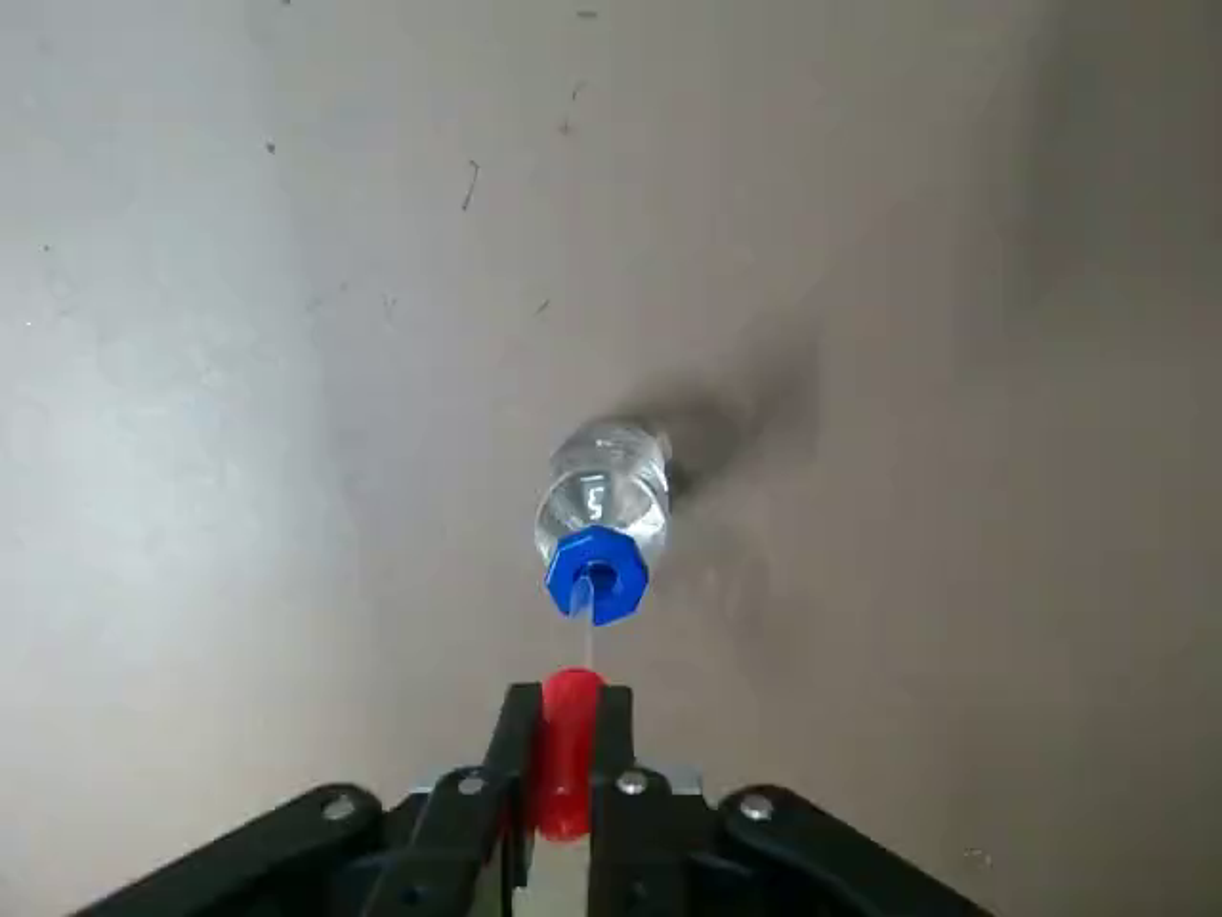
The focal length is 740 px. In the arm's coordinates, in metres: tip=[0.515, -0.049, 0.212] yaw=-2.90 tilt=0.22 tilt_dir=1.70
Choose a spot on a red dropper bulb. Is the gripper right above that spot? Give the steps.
Red dropper bulb: at (566, 757)
Going straight down, the gripper lands at: (601, 471)
Error right in the image ≈ 0.000 m
Error up in the image ≈ 0.009 m (measured in the arm's xy plane; from this camera angle, the point appears below the landing spot)
Image right, in the arm's axes = (cos(yaw), sin(yaw)) = (cos(-2.90), sin(-2.90)) = (-0.971, -0.239)
Image up, in the arm's axes = (-sin(yaw), cos(yaw)) = (0.239, -0.971)
Move = error right × image right + error up × image up = 0.000 × (-0.971, -0.239) + 0.009 × (0.239, -0.971) = (0.002, -0.009) m
New position = tip + move = (0.515, -0.049) + (0.002, -0.009) = (0.517, -0.058) m
Distance to move = √(0.002² + (-0.009)²) = 0.009 m
Lined up (within 0.02 m)? 0.009 < 0.02, so yes
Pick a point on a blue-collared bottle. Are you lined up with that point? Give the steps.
Blue-collared bottle: at (602, 501)
Going straight down, the gripper lands at: (601, 471)
Error right in the image ≈ 0.001 m
Error up in the image ≈ -0.006 m
Image right, in the arm's axes = (cos(yaw), sin(yaw)) = (cos(-2.90), sin(-2.90)) = (-0.971, -0.239)
Image up, in the arm's axes = (-sin(yaw), cos(yaw)) = (0.239, -0.971)
Move = error right × image right + error up × image up = 0.001 × (-0.971, -0.239) + (-0.006) × (0.239, -0.971) = (-0.002, 0.006) m
New position = tip + move = (0.515, -0.049) + (-0.002, 0.006) = (0.513, -0.043) m
Distance to move = √((-0.002)² + 0.006²) = 0.006 m
Lined up (within 0.02 m)? 0.006 < 0.02, so yes
